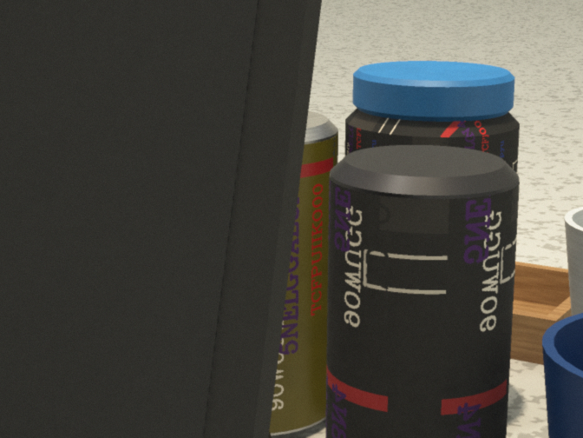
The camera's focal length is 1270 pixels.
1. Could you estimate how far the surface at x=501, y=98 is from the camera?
47.4 cm.
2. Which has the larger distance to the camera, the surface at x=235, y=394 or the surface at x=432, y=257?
The surface at x=432, y=257.
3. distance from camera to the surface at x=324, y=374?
50.0 cm.
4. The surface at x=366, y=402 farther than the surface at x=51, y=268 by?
12.1 cm.
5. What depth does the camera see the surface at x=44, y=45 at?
23.7 cm.
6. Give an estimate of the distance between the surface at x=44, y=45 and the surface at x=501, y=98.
26.7 cm.
